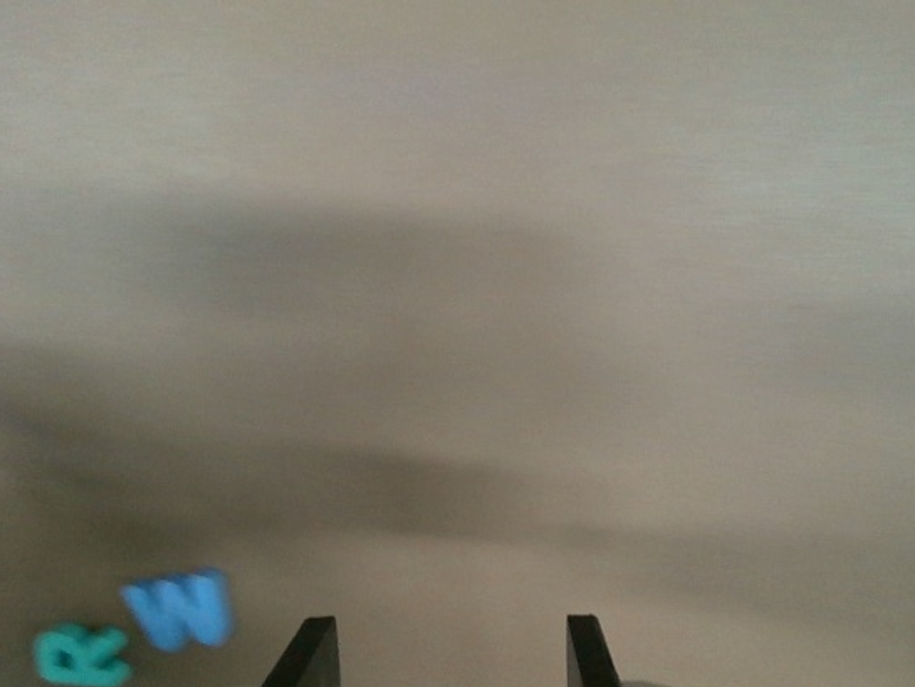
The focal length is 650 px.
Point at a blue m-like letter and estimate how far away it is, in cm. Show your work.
Location: (182, 605)
Edges: (137, 621), (229, 604)
Size in pixels = √((229 − 137)² + (621 − 604)²) = 94 px
True size ≈ 3.8 cm
Distance from the camera = focal length × true size ÷ size in pixels = 650 × 3.8 ÷ 94 = 26.3 cm
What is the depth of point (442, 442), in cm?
23.9
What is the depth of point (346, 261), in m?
0.223
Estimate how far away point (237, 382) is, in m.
0.239
